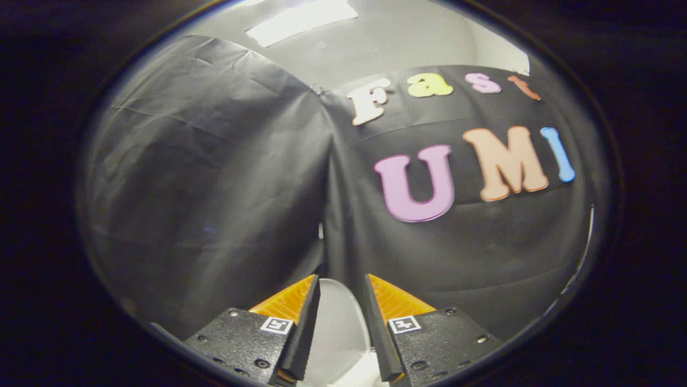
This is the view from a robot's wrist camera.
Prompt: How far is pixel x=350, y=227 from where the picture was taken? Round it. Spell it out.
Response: sixty-eight centimetres

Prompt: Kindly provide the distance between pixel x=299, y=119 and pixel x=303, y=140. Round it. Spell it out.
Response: eighteen centimetres

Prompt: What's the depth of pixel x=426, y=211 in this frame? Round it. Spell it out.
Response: fifty-eight centimetres

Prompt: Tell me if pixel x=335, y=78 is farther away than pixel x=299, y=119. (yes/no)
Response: yes

